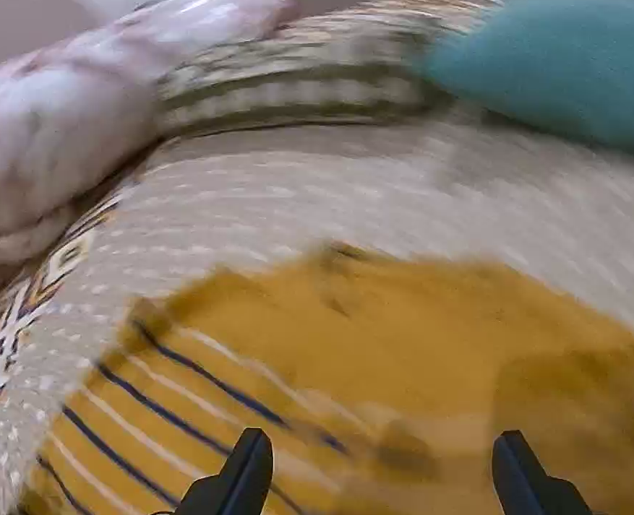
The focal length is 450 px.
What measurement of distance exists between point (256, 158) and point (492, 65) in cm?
29.2

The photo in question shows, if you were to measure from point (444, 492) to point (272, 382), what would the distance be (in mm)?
126

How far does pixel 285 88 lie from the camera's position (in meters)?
0.519

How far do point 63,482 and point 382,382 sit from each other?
225 millimetres

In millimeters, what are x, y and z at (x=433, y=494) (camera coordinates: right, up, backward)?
(53, -112, -183)

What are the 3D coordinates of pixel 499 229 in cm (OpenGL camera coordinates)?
(14.2, 2.5, -33.0)

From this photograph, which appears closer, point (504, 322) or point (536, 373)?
point (536, 373)

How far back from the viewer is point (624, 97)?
1.053 ft

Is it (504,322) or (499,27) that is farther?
(499,27)

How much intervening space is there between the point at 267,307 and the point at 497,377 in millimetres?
166

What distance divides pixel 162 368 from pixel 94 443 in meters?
0.072

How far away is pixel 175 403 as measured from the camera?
26.4cm

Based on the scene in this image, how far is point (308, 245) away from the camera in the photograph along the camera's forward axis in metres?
0.383

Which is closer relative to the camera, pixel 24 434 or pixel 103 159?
pixel 24 434

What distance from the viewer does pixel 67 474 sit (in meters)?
0.238

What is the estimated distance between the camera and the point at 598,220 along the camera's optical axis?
0.306 metres

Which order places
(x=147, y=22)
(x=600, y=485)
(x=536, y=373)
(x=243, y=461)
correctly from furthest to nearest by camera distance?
(x=147, y=22) → (x=536, y=373) → (x=600, y=485) → (x=243, y=461)

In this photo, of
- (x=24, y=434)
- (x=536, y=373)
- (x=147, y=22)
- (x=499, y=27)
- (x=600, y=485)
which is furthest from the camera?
(x=147, y=22)

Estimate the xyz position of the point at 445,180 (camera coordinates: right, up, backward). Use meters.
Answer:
(0.117, 0.073, -0.396)

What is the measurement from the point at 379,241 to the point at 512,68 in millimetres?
214

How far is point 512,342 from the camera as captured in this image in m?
0.236

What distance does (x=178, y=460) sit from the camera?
230mm

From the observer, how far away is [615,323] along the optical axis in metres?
0.232
